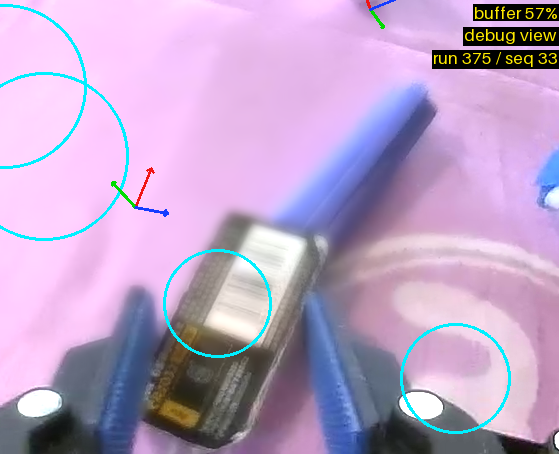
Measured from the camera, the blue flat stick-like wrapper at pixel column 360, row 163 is 15.9 cm away.
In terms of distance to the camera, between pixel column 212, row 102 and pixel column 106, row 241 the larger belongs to pixel column 212, row 102.
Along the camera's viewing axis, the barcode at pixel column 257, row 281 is 12.9 cm out.
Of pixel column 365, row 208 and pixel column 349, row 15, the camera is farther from pixel column 349, row 15.
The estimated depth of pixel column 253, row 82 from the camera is 19.0 cm.
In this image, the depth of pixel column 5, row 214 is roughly 14.9 cm.
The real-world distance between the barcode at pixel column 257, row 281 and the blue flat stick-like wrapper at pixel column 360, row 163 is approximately 5.4 cm.
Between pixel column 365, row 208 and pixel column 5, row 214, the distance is 11.3 cm.
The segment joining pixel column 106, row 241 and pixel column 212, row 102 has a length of 6.5 cm.
